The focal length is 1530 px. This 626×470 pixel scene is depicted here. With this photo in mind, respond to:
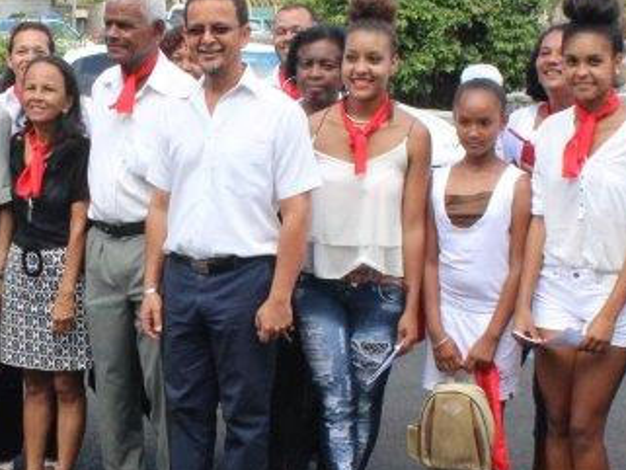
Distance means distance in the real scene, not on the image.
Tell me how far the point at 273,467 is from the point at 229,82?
5.09 ft

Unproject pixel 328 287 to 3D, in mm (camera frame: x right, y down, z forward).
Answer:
(48, 174, 5113)

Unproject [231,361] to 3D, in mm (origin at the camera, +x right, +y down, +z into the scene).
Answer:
(-266, 408, 4943)

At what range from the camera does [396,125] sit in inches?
201

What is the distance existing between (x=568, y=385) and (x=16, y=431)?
219 cm

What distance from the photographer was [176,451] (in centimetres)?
511

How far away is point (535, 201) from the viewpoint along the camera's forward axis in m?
4.95

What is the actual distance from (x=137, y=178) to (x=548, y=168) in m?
1.33

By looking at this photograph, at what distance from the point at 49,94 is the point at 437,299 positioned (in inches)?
59.4

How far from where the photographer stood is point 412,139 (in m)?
5.04

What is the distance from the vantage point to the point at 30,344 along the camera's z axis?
17.7 ft

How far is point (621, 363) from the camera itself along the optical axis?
15.8ft

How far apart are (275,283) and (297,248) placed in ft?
0.43

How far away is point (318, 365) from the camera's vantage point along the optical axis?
16.8ft

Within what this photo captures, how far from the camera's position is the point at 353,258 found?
5034 millimetres

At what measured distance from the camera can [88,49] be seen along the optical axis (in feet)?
43.0

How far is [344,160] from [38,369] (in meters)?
1.35

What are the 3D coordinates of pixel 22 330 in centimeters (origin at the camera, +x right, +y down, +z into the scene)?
(-104, 34, 539)
